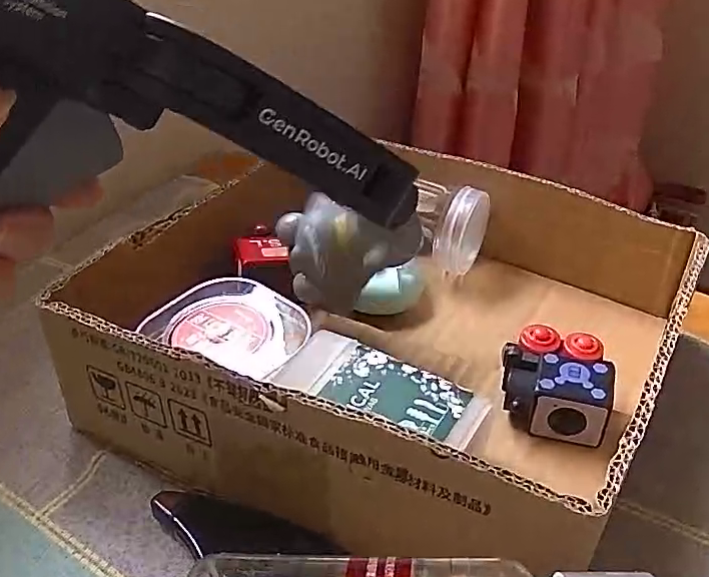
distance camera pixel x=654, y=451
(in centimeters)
35.1 centimeters.

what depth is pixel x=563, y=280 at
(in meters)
0.461 meters.

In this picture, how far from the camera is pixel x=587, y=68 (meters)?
0.931 meters.

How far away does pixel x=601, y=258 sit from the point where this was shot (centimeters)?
44.1 centimeters.

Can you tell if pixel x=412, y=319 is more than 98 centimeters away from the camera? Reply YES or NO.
NO.

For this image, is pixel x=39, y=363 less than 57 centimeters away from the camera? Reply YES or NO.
YES.

